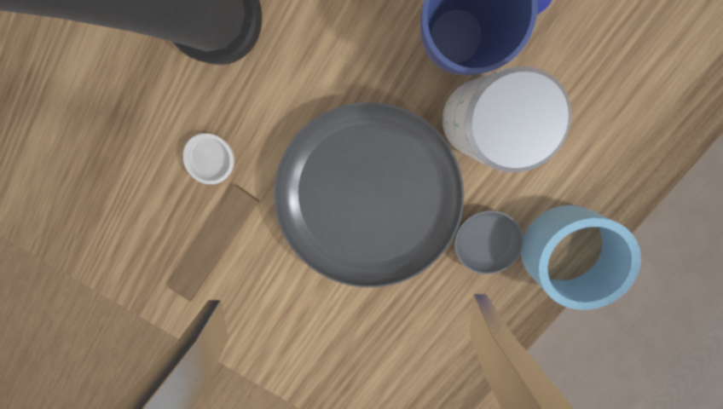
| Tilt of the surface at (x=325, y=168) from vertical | 90° |
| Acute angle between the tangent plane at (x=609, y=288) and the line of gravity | 0° |
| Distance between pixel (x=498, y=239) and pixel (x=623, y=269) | 0.12 metres |
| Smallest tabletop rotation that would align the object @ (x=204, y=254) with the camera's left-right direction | 54° |
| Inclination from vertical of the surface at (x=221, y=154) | 90° |
